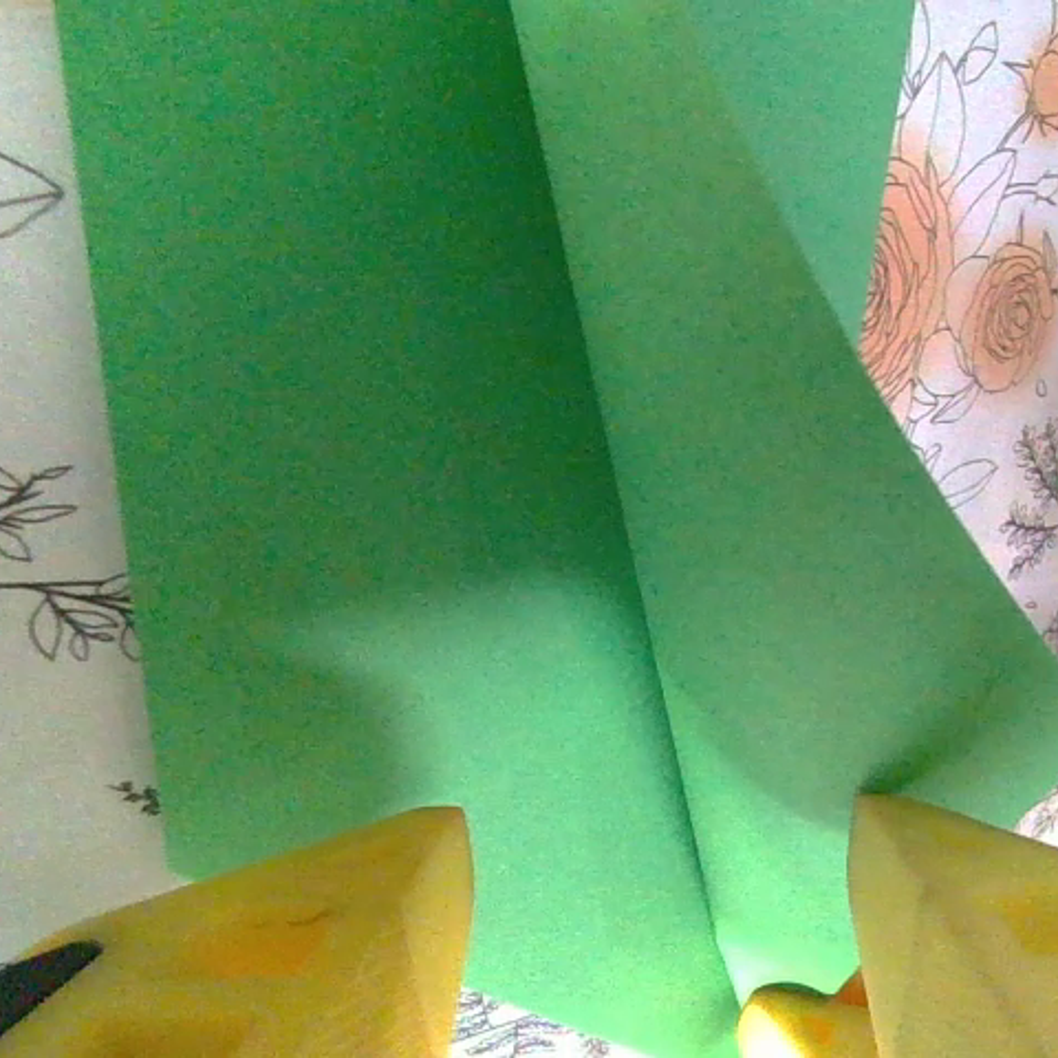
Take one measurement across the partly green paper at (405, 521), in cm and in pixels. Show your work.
Real span: about 5.1 cm
Edge pixels: (135, 583), (610, 475)
Span in the image = sqrt((610 - 135)^2 + (583 - 475)^2) = 487 px
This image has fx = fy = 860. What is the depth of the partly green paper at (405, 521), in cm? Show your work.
Depth = focal length * real span / span in the image = 860 * 5.1 / 487 = 9.0 cm
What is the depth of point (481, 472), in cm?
9.5
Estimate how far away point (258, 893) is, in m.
0.072
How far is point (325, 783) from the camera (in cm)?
9.6
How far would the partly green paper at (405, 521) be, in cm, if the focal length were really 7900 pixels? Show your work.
Depth = focal length * real span / span in the image = 7900 * 5.1 / 487 = 82.7 cm
